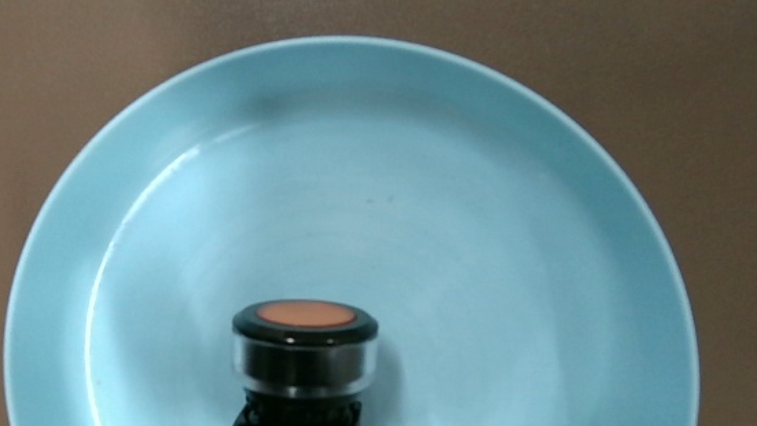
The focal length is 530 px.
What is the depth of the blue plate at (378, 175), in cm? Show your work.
True size ≈ 17.4 cm
Opposite edges: (26, 251), (695, 337)
Size in pixels = √((695 − 26)² + (337 − 251)²) = 675 px
Distance = focal length × true size ÷ size in pixels = 530 × 17.4 ÷ 675 = 13.7 cm
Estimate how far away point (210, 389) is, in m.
0.16
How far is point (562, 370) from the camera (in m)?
0.15
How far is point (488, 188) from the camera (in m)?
0.14
